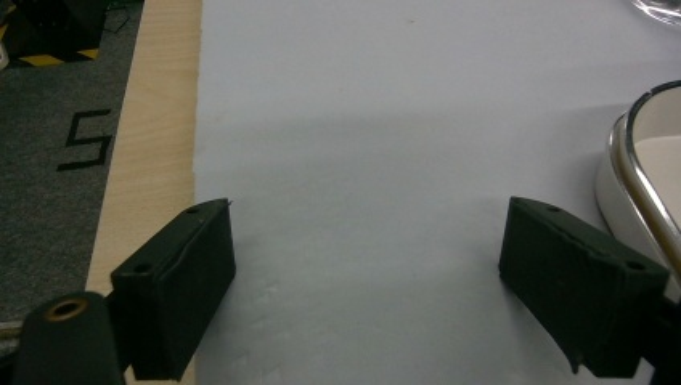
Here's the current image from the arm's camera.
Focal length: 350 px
Say the depth of the spot at pixel (256, 40).
0.154 m
quick q: the spot at pixel (158, 336) under 0.04 m from the cam?
no
For this image, determine the depth of the spot at pixel (500, 182).
0.118 m
For this photo, is the spot at pixel (373, 44) or the spot at pixel (513, 305) closer to the camera?
the spot at pixel (513, 305)
Give me the depth of the spot at pixel (448, 117).
0.132 m
How far is the spot at pixel (426, 24) from where the picture was taken?
0.158 m
